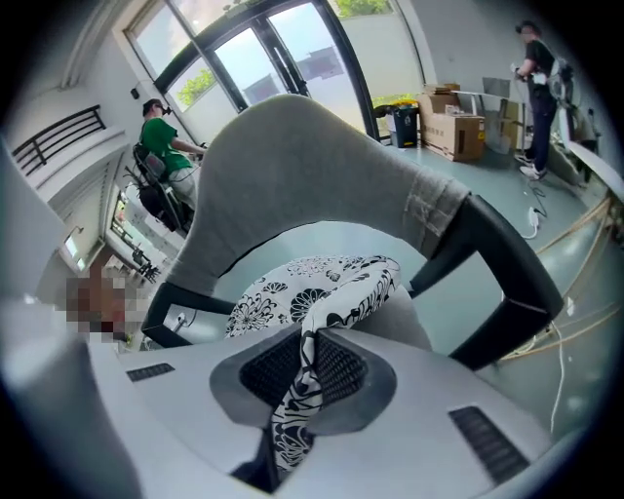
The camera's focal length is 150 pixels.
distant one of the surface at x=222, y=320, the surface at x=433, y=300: The surface at x=222, y=320.
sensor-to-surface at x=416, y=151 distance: 1.3 m.
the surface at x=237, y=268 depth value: 1.2 m.
